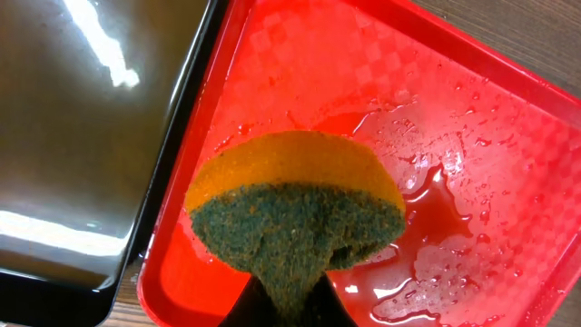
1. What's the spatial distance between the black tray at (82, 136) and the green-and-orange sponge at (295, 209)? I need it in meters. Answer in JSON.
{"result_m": 0.197}
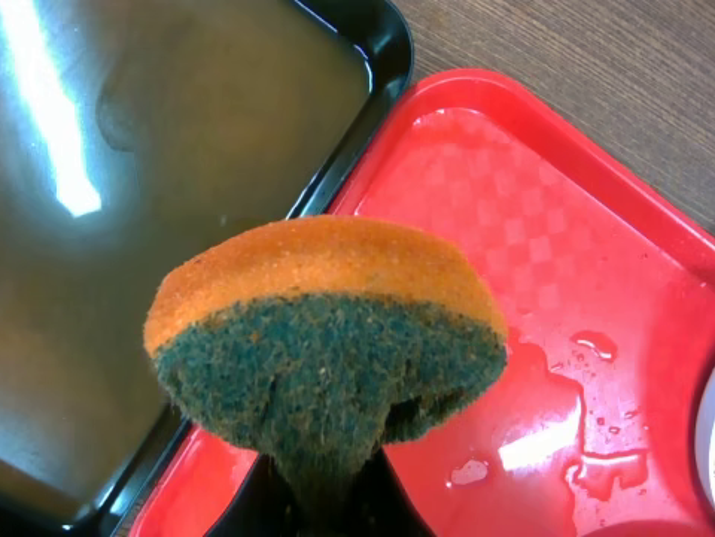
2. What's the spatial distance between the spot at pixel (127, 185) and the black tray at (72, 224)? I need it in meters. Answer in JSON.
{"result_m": 0.029}
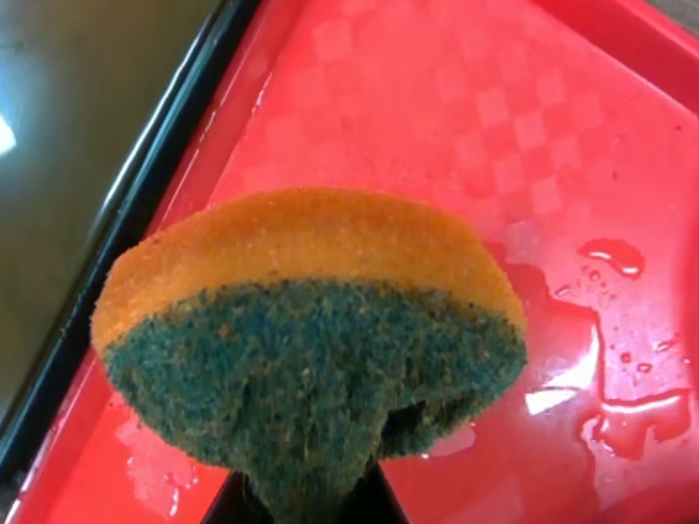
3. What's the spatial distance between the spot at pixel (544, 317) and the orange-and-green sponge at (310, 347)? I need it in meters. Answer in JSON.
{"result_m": 0.183}
